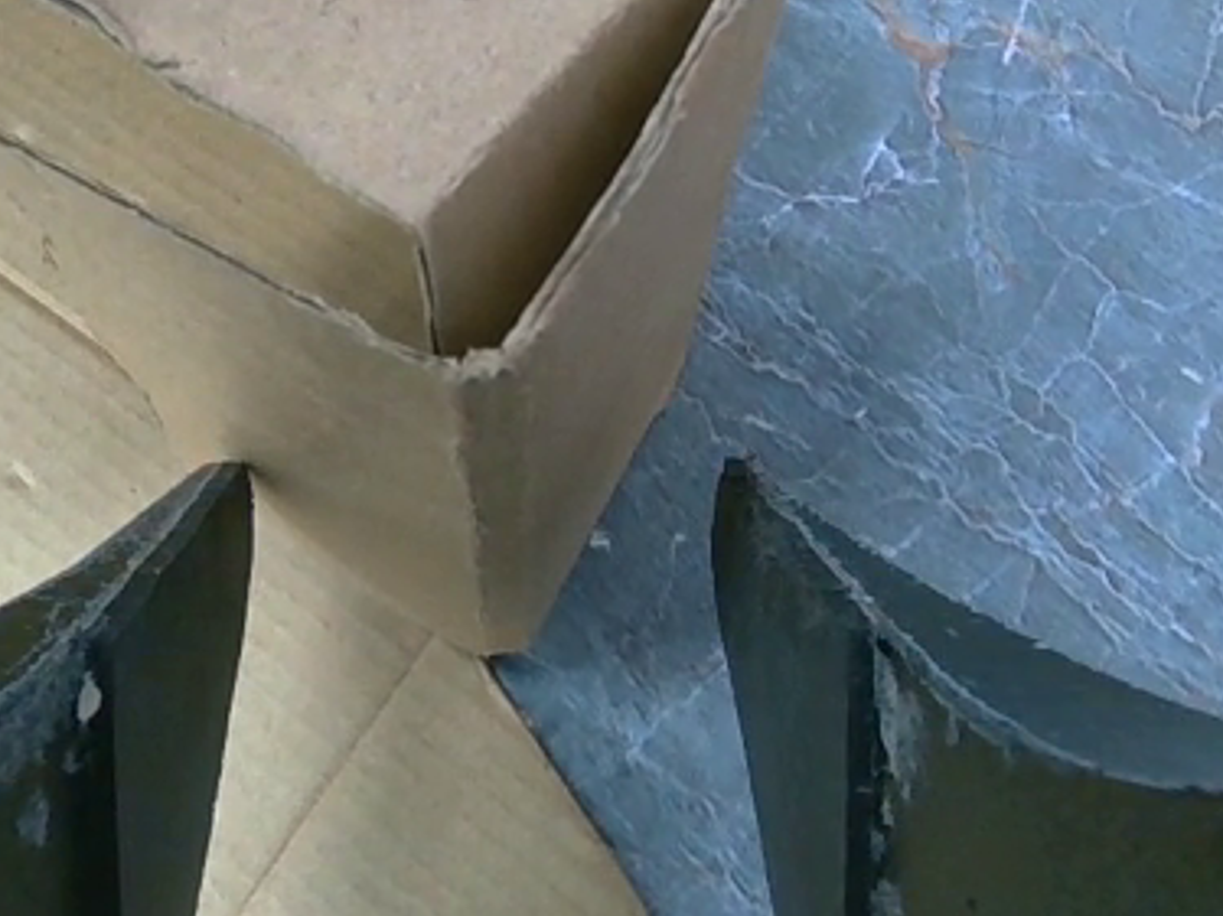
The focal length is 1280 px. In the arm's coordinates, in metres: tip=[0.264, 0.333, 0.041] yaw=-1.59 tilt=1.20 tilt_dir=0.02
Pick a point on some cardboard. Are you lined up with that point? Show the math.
Cardboard: at (301, 145)
Spot straight below the gripper: (477, 500)
Gap right in the image ≈ -0.003 m
Gap up in the image ≈ 0.010 m
Image right, in the arm's axes = (cos(yaw), sin(yaw)) = (cos(-1.59), sin(-1.59)) = (-0.019, -1.000)
Image up, in the arm's axes = (-sin(yaw), cos(yaw)) = (1.000, -0.019)
Move = gap right × image right + gap up × image up = -0.003 × (-0.019, -1.000) + 0.010 × (1.000, -0.019) = (0.010, 0.003) m
Goal = tip + move = (0.264, 0.333) + (0.010, 0.003) = (0.274, 0.336) m
Distance to move = √(0.010² + 0.003²) = 0.010 m
Lined up (within 0.02 m)? 0.010 < 0.02, so yes
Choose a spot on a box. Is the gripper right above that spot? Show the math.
Box: at (331, 73)
Spot straight below the gripper: (477, 500)
Gap right in the image ≈ -0.001 m
Gap up in the image ≈ 0.016 m
Image right, in the arm's axes = (cos(yaw), sin(yaw)) = (cos(-1.59), sin(-1.59)) = (-0.019, -1.000)
Image up, in the arm's axes = (-sin(yaw), cos(yaw)) = (1.000, -0.019)
Move = gap right × image right + gap up × image up = -0.001 × (-0.019, -1.000) + 0.016 × (1.000, -0.019) = (0.016, 0.001) m
Goal = tip + move = (0.264, 0.333) + (0.016, 0.001) = (0.280, 0.334) m
Distance to move = √(0.016² + 0.001²) = 0.016 m
Lined up (within 0.02 m)? 0.016 < 0.02, so yes
